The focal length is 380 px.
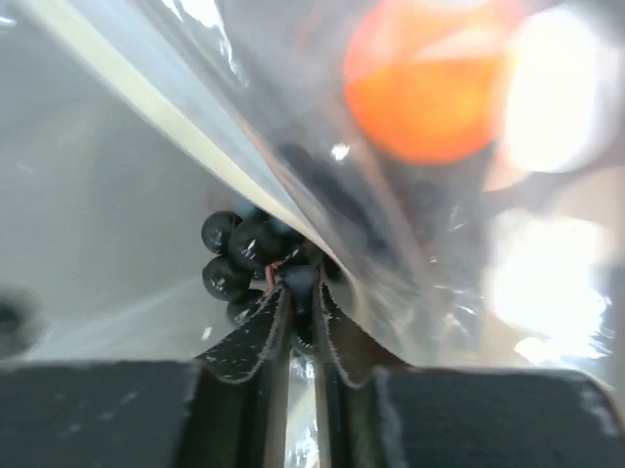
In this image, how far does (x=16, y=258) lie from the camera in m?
0.24

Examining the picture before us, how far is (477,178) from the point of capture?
206mm

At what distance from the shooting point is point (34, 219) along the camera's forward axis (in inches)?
9.40

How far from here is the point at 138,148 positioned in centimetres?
23.1

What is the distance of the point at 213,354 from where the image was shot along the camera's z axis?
0.261ft

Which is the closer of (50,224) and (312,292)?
(312,292)

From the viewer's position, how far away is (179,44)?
8.68 inches

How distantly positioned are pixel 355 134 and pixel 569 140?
110mm

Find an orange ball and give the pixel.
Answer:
[430,83]

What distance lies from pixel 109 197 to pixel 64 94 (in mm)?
68

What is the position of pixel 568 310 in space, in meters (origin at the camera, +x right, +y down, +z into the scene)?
(0.135, 0.039, 0.199)

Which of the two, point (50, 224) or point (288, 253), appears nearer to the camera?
point (288, 253)

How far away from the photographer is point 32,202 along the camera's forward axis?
238mm

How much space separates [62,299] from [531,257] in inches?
10.91

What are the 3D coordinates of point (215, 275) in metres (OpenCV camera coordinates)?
(-0.038, 0.015, 0.150)

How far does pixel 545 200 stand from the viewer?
0.660ft

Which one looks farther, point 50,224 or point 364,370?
point 50,224

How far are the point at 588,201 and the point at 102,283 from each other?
28.3 centimetres
